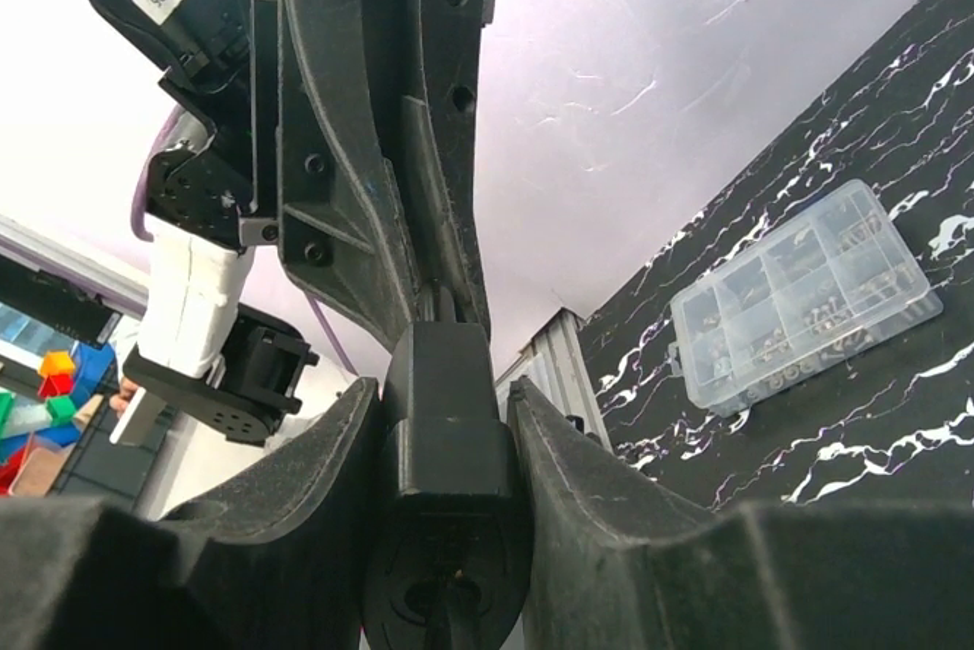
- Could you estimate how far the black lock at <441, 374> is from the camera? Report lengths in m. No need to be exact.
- 0.12 metres
